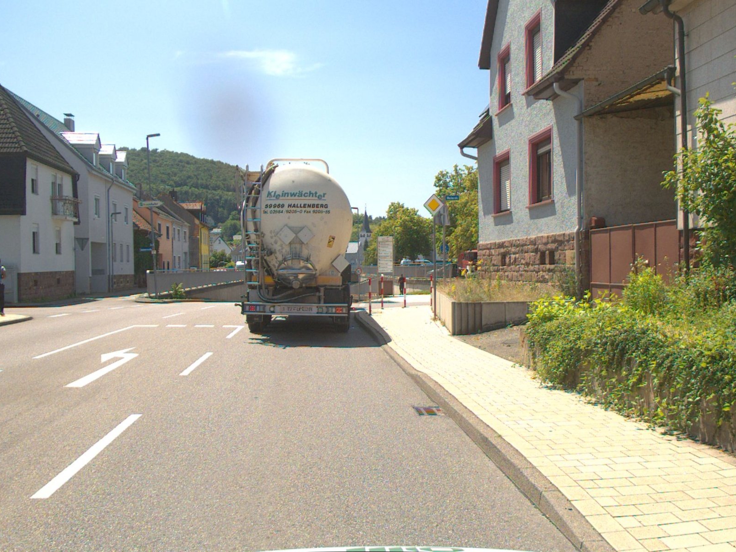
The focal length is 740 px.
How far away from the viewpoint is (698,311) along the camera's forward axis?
9.22 metres

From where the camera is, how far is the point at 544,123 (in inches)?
717

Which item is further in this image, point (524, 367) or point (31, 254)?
point (31, 254)

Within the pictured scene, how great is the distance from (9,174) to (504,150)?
24921mm

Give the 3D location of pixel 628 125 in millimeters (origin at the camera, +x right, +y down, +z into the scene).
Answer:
(5557, -3054, 15837)

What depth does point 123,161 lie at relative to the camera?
5765 cm

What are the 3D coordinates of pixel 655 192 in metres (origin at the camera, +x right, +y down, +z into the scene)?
(5.99, -1.65, 15.49)

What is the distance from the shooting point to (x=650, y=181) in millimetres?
15490

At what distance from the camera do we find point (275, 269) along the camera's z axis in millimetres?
16214

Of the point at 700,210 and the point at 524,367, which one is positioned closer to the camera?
the point at 700,210

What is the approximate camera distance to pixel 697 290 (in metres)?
10.0

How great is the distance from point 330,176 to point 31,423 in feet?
32.1

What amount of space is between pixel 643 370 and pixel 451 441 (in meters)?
1.94

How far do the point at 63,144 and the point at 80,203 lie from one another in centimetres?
368

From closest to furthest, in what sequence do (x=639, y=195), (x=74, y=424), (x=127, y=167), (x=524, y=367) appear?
(x=74, y=424)
(x=524, y=367)
(x=639, y=195)
(x=127, y=167)

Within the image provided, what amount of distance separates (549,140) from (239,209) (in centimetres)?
786

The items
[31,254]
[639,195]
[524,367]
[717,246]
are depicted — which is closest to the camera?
[717,246]

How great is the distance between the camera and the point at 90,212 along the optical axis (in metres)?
47.8

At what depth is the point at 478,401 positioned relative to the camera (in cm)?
800

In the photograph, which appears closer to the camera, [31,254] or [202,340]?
[202,340]

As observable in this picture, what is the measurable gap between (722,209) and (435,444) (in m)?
3.79

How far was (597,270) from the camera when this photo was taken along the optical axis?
50.2 feet

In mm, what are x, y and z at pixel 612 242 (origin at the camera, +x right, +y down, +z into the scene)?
(4745, -624, 14466)
